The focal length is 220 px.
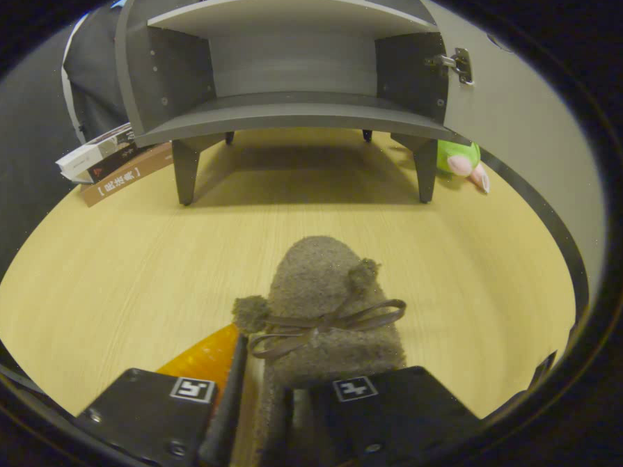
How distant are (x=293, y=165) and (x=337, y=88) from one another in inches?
9.51

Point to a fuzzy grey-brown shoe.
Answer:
(329, 308)

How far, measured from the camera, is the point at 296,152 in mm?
411

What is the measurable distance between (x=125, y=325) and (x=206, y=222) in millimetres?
166

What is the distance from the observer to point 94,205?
0.902ft

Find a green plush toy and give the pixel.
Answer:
[461, 159]

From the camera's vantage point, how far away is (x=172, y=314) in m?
0.148

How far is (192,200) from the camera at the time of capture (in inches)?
10.88

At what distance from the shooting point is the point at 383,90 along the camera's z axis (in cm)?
35.6

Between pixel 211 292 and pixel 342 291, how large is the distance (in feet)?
0.373

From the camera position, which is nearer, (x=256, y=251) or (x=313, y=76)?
(x=256, y=251)

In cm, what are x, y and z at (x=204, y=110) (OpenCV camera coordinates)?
(-13.8, -19.9, 23.9)

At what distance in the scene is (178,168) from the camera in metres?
0.237

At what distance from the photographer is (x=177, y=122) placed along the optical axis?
0.633 feet

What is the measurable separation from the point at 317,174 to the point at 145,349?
34.4 centimetres

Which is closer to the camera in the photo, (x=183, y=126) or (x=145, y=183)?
(x=183, y=126)

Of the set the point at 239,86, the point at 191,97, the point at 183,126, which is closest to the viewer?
the point at 183,126

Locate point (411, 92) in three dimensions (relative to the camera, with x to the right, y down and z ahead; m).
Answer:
(0.178, -0.255, 0.263)

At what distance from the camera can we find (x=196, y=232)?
0.233m
